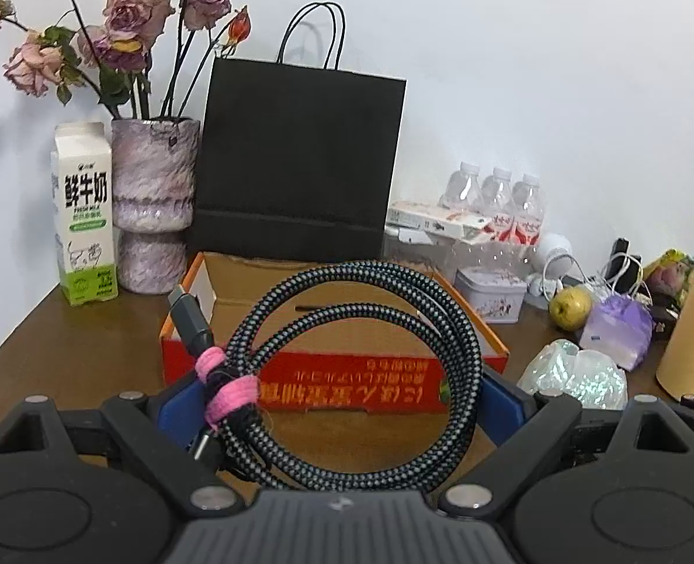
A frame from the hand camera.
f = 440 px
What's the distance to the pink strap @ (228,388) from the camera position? ~12.3 cm
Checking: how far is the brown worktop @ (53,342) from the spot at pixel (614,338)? ~74.2 cm
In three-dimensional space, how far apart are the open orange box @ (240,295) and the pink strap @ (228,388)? ~47.1 cm
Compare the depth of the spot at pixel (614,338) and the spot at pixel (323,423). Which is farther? the spot at pixel (614,338)
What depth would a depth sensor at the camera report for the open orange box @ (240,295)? ~58.1 cm
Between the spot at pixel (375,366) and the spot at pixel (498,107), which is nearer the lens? the spot at pixel (375,366)
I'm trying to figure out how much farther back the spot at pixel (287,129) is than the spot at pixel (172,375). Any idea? ~16.5 cm
